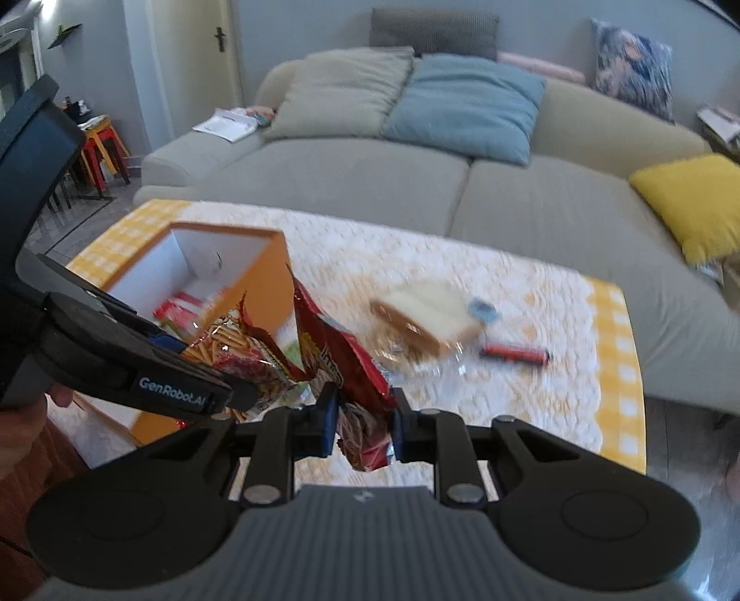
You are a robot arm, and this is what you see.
Estimate the camera's range to the point at column 230, row 374. Tell me briefly.
Roughly 18.7 centimeters from the viewpoint.
Figure out whether the grey sofa located at column 370, row 181 or the red sausage stick located at column 514, row 354 is nearer the camera. Answer in a sentence.
I'd say the red sausage stick.
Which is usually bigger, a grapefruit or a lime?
A grapefruit
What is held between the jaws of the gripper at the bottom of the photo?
A shiny red snack packet
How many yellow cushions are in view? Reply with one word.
One
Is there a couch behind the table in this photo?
Yes, there is a couch behind the table.
